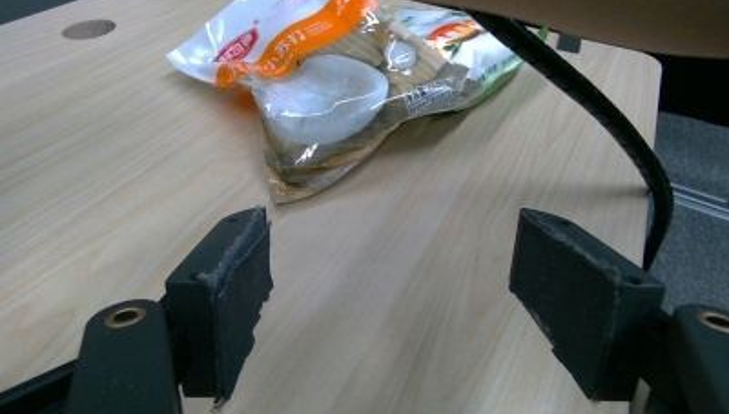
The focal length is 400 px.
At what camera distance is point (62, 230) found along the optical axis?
22.0 centimetres

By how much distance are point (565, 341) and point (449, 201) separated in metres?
0.164

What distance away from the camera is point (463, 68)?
273mm

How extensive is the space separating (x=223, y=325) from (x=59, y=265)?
0.191m

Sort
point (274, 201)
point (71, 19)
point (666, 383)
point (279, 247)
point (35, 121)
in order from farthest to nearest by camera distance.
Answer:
point (71, 19) → point (35, 121) → point (274, 201) → point (279, 247) → point (666, 383)

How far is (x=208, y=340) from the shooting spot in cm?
6.9

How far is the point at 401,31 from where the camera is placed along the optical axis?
0.946 ft

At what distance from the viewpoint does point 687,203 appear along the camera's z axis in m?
1.155

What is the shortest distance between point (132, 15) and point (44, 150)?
9.11 inches

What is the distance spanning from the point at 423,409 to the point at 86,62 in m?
0.397

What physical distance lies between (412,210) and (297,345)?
0.103m

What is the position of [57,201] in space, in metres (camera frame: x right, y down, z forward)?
(-0.187, -0.003, 0.235)

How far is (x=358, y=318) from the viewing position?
0.189 meters

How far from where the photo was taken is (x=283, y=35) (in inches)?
12.07

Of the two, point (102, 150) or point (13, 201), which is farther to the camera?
point (102, 150)

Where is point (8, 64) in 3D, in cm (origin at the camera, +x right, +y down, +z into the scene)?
(-31.7, -12.7, 34.5)

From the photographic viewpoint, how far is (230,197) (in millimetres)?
241

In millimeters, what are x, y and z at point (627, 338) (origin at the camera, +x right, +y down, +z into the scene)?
(47, 24, 71)

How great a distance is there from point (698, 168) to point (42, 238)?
1.629 meters

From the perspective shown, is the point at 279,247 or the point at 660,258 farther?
the point at 660,258

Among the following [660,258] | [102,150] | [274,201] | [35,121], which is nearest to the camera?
[274,201]

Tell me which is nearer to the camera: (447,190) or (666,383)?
(666,383)

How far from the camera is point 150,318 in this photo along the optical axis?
0.064 meters
